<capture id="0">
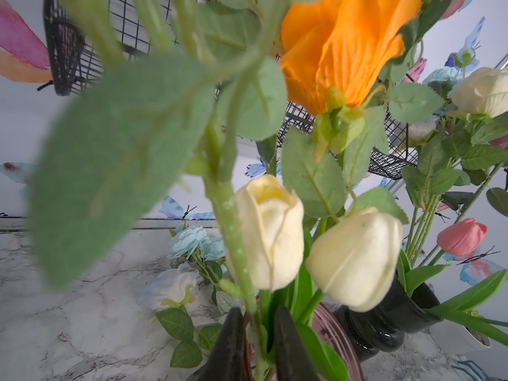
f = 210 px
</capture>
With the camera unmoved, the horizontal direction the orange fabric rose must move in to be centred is left.
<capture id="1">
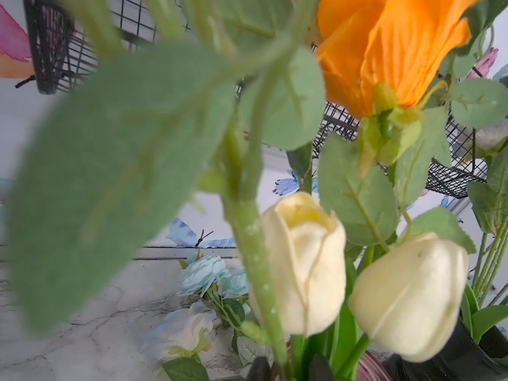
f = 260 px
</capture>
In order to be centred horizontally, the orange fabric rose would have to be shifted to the left.
